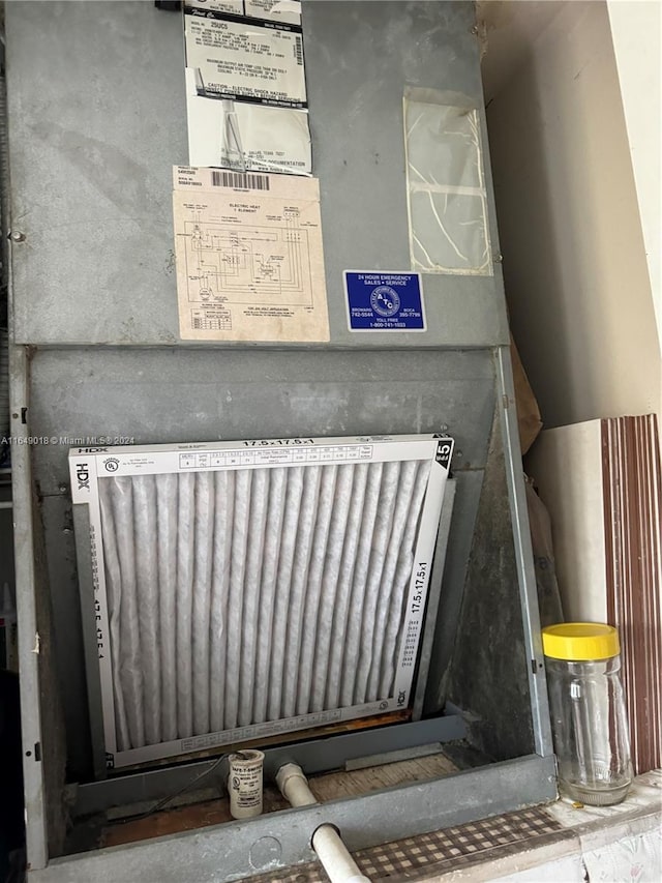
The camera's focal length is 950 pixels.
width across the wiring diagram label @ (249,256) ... 18 centimetres.
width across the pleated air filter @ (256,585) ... 48 centimetres.
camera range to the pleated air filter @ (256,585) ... 120 centimetres.
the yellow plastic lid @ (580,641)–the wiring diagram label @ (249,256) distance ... 60 centimetres.
